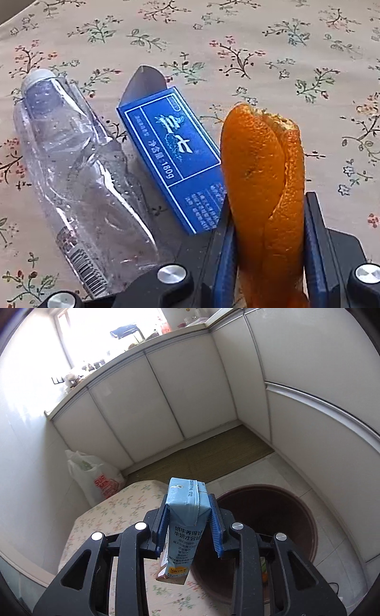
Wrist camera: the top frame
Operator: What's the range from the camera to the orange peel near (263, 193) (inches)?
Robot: 3.7 inches
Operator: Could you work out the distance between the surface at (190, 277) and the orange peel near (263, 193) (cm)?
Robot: 3.1 centimeters
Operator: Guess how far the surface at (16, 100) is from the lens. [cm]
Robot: 29.6 centimeters
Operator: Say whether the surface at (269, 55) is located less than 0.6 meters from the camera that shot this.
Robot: Yes
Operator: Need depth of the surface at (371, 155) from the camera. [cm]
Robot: 27.0 centimeters
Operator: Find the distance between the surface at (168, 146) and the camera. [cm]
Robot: 20.4 centimeters
